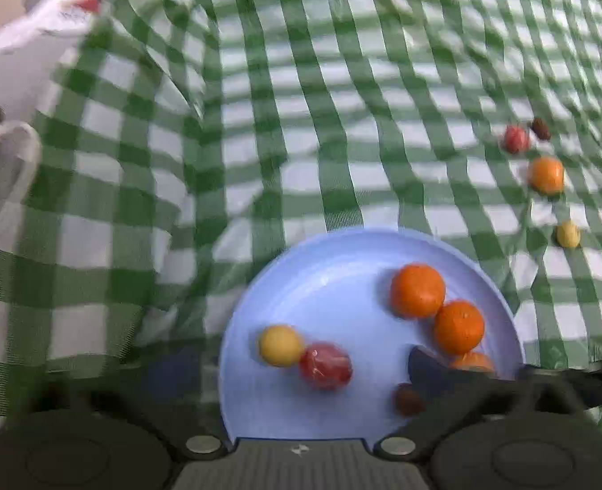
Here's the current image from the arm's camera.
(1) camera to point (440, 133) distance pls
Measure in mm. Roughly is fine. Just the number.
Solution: 317
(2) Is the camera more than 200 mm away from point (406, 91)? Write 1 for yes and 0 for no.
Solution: 1
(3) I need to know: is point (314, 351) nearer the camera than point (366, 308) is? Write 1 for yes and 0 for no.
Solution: 1
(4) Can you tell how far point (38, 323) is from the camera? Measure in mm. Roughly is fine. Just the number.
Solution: 129
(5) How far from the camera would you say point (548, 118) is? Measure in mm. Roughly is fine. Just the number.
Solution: 320
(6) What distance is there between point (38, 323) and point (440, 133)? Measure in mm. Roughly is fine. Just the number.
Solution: 375
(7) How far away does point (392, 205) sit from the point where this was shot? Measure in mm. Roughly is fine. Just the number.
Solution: 266
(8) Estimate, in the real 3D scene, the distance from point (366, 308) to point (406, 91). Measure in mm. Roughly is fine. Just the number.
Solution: 268
